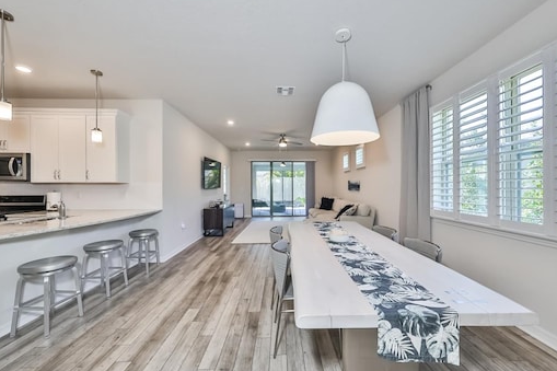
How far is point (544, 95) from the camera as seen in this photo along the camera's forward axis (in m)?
1.83

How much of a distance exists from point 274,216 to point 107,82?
701 centimetres

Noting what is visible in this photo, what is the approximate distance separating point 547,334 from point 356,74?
2.98 meters

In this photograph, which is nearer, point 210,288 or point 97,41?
point 97,41

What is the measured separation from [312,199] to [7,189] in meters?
7.66

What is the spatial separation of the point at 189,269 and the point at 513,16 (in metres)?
4.56

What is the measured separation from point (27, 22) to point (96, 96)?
4.84 feet

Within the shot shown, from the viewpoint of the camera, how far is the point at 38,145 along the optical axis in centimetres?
364

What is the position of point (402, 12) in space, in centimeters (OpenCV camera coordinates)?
(98, -137, 192)

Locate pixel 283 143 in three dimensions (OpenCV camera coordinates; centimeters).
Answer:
(16, -108, 640)

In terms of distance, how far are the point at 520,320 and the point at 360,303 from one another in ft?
2.05

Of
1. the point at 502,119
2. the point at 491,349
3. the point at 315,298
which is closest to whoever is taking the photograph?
the point at 315,298

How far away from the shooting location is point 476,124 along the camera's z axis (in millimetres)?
2497

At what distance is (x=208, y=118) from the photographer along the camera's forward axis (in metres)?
5.05

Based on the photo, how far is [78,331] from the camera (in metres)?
2.19

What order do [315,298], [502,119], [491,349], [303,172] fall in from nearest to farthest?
[315,298] → [491,349] → [502,119] → [303,172]

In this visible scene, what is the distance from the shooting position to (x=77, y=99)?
3.96 metres

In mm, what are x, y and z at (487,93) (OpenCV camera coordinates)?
(2060, -903, 2356)

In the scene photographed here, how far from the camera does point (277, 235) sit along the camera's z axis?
8.14ft

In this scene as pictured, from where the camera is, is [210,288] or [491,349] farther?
[210,288]

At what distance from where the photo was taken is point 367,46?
239 centimetres

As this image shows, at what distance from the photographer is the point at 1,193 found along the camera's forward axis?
3.93 meters

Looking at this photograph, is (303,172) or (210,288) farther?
(303,172)
